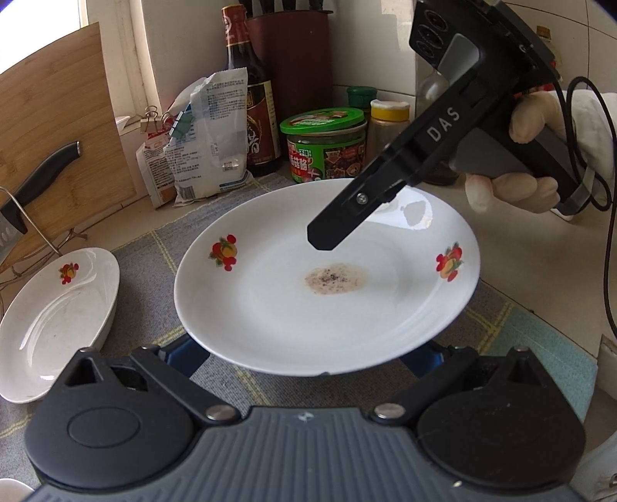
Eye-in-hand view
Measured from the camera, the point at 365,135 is 13 inches away.
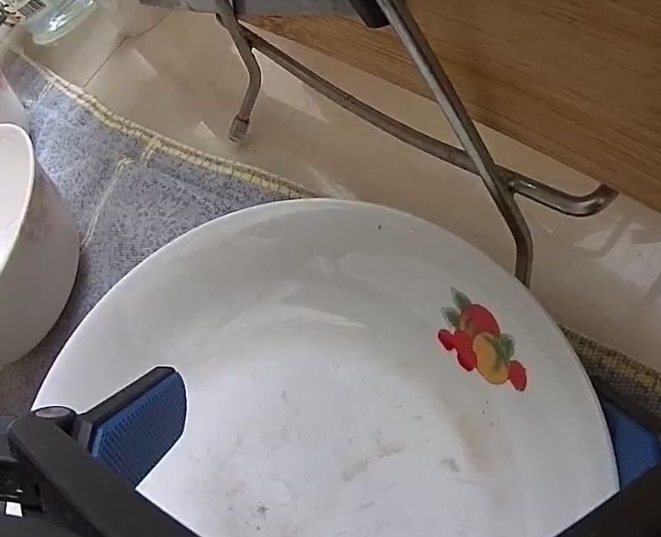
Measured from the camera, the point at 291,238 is 7 inches away.
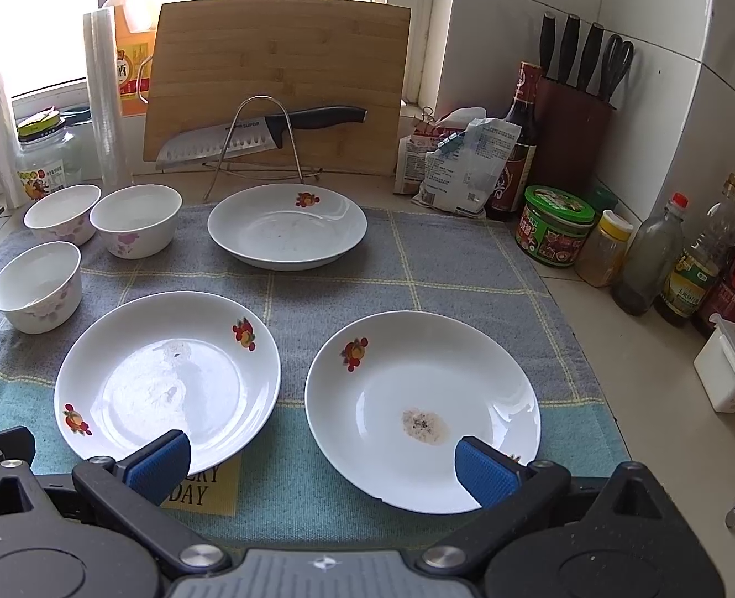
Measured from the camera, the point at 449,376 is 14 inches away.
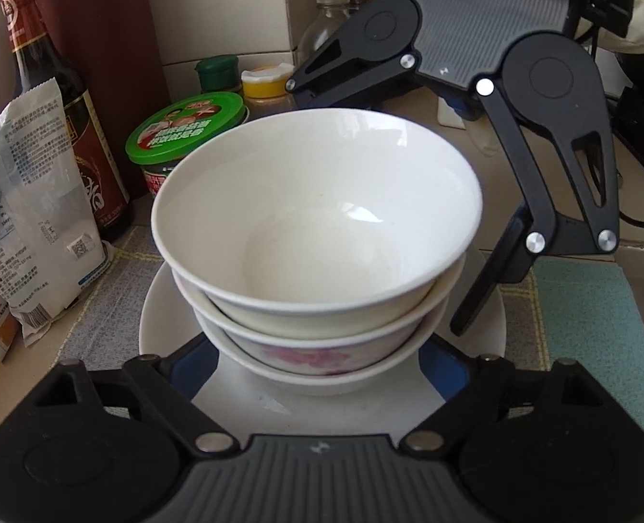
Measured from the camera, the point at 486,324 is 6 inches away.
